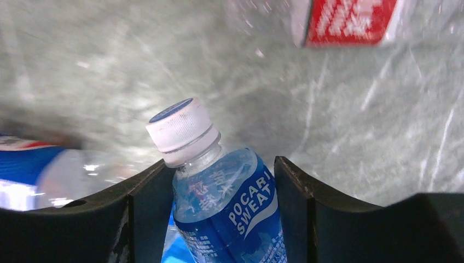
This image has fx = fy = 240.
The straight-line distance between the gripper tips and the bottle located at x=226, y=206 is 4 centimeters.
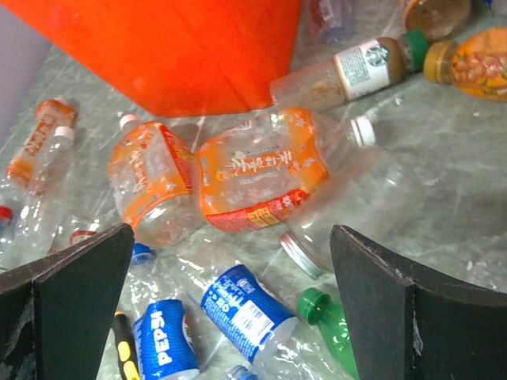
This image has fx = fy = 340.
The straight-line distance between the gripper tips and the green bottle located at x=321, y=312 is 20 centimeters.
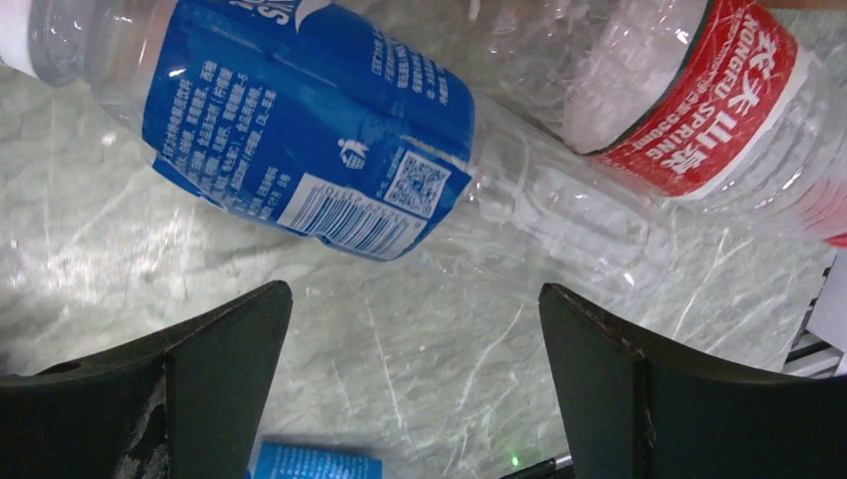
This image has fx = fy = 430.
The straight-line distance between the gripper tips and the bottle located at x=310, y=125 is 7 centimeters.
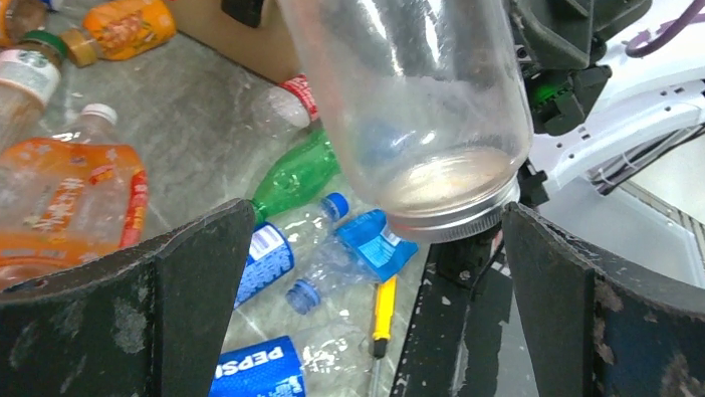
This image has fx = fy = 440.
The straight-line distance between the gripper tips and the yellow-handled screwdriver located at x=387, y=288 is 36 centimeters.
